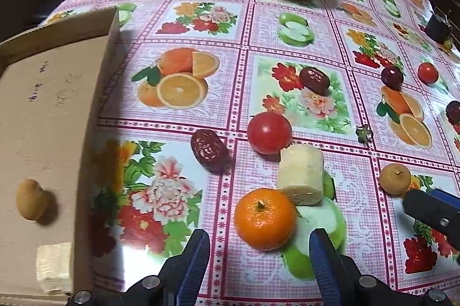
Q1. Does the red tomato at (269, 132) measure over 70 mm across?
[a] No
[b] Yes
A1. [a] No

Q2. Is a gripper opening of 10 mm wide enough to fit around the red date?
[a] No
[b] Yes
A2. [a] No

